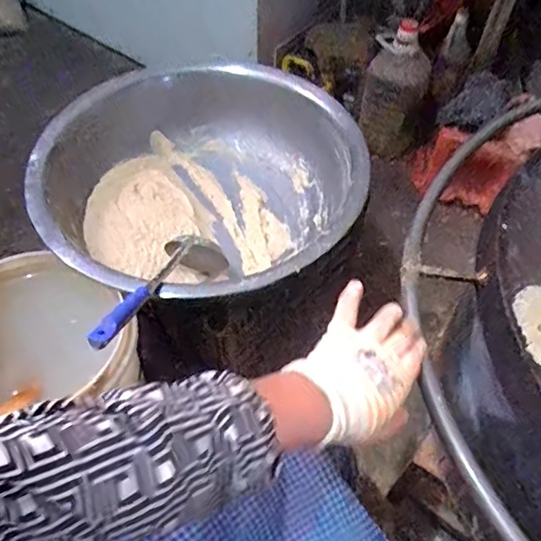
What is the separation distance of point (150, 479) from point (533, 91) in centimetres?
137.1

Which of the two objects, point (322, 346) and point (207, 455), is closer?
point (207, 455)

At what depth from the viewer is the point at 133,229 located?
88.7 centimetres

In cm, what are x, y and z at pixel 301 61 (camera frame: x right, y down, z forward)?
(8.2, -54.6, 136.3)

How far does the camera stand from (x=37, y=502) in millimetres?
242

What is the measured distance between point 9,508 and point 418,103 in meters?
1.329

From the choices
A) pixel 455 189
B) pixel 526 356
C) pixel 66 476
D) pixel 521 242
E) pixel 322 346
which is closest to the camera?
pixel 66 476

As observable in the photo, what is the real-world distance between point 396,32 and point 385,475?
1001 mm

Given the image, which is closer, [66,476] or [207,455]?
[66,476]

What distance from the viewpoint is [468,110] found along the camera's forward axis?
51.11 inches

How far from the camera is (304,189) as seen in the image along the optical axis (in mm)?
1005

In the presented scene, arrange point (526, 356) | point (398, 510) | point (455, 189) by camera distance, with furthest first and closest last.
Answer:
point (455, 189) > point (398, 510) > point (526, 356)

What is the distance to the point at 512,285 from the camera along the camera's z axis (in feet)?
1.722

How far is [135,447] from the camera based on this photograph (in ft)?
0.923

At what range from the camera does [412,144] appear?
139.4 centimetres

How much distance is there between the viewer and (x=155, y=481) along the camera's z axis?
0.280 meters

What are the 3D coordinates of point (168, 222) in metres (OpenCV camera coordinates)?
(-0.180, -0.085, 0.918)

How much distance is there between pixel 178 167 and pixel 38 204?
1.065 ft

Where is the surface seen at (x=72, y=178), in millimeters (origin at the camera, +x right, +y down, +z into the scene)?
(-335, -155, 883)

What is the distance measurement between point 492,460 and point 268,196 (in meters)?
0.615

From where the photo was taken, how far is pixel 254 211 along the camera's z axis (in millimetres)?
979

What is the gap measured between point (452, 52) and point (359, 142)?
1.902 feet

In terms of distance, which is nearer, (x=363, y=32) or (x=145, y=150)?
(x=145, y=150)
